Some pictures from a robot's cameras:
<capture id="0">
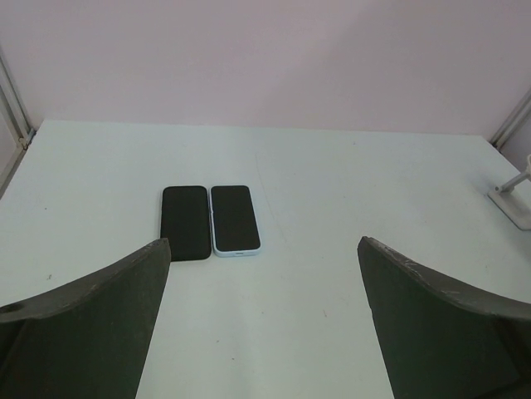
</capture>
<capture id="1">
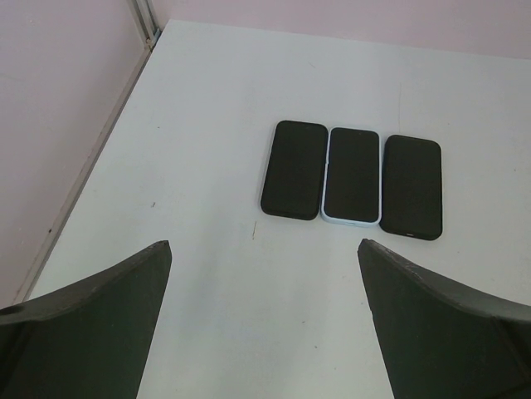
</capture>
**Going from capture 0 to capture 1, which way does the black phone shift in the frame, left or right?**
Right.

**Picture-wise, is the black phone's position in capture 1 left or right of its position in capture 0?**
Right.

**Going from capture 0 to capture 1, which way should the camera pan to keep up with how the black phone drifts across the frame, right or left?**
Right.

